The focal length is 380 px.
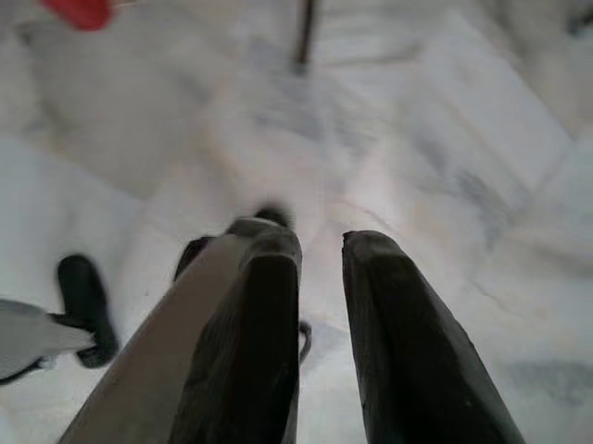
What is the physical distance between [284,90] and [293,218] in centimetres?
22.0

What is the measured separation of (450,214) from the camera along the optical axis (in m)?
0.67

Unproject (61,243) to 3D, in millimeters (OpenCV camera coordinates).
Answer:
(-395, 43, 630)

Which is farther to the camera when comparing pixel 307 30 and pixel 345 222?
pixel 345 222

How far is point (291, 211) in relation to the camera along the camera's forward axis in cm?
65.1

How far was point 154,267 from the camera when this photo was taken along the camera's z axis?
645 mm

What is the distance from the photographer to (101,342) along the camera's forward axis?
0.64 metres

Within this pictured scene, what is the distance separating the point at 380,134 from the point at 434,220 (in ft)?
0.60

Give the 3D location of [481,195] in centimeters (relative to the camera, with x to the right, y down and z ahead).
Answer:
(33.7, -4.1, 66.9)

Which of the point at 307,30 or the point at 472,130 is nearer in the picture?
the point at 307,30

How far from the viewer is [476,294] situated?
682 mm

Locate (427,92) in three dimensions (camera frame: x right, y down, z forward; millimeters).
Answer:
(232, -220, 646)

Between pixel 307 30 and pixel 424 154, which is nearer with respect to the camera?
pixel 307 30

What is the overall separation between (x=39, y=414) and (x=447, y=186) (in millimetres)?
817

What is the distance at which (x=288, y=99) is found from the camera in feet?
2.08

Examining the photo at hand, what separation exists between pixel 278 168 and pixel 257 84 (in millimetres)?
147

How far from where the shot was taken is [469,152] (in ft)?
2.17

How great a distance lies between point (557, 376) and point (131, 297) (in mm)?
807

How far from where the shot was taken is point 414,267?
75mm

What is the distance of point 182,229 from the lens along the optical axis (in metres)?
0.64

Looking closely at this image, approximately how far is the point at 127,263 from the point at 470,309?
620 mm
